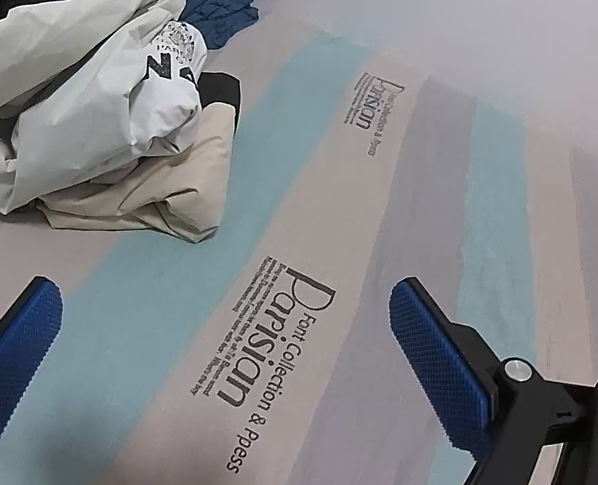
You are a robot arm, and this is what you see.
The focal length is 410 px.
Question: How far into the scene is the spot at pixel (443, 377), counting from the camera?
Answer: About 88 mm.

Question: The striped bed sheet located at (351, 268) is how far from the camera?
Answer: About 534 mm.

